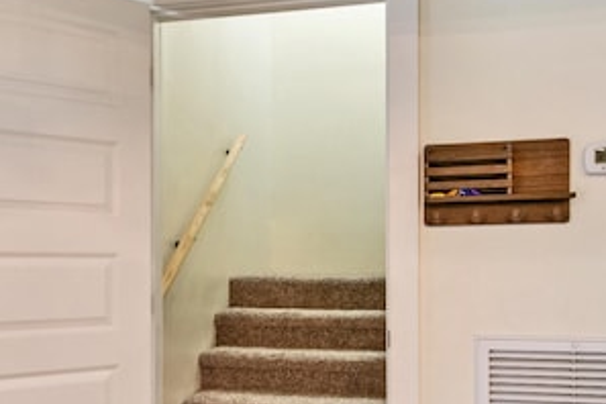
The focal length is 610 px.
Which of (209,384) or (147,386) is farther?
(209,384)

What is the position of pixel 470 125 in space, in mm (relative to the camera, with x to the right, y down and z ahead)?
(530, -234, 2003)

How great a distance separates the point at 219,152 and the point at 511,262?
76.1 inches

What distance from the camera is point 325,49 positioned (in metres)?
4.40

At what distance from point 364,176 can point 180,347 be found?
1992 mm

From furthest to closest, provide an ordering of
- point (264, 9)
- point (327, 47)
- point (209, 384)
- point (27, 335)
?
point (327, 47) > point (209, 384) > point (264, 9) > point (27, 335)

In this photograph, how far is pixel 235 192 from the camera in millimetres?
3661

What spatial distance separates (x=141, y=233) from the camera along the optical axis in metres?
2.09

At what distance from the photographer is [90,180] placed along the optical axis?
2020 mm

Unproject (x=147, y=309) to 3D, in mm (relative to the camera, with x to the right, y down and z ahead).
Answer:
(-539, 376, 2083)

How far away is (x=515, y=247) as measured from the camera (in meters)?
1.94

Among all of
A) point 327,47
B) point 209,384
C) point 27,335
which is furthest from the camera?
point 327,47

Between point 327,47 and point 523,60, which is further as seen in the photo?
point 327,47

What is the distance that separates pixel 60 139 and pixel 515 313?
1547mm

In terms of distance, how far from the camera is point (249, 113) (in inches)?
158

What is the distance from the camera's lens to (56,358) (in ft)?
6.22

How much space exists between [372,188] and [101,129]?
244cm

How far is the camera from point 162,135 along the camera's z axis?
8.57ft

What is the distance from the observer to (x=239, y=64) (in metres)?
3.85

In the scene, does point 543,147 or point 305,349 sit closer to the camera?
point 543,147

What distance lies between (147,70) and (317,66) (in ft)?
7.70

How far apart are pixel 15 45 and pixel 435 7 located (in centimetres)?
133

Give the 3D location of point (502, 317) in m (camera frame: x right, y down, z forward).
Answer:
(0.63, 0.37, 1.92)
